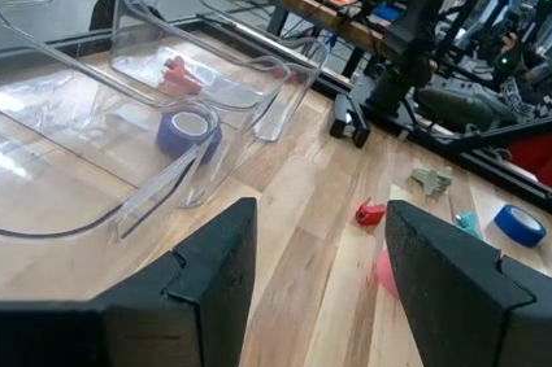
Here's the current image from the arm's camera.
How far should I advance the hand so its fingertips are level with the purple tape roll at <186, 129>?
About 30.0 cm along the axis.

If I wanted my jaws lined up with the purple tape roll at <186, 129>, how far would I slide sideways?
Roughly 10.9 cm left for the purple tape roll at <186, 129>.

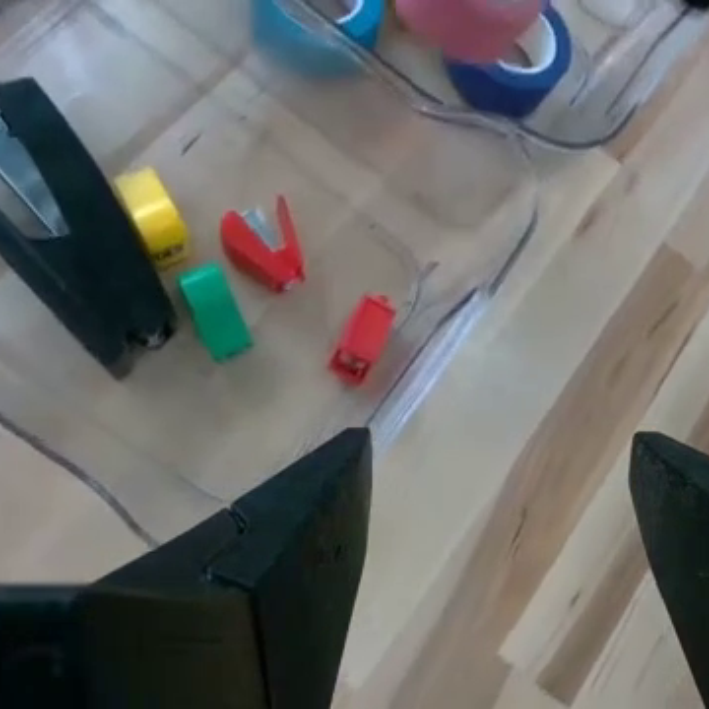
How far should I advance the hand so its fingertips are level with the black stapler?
About 15.5 cm along the axis.

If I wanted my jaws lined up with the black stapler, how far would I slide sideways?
Roughly 16.8 cm left for the black stapler.

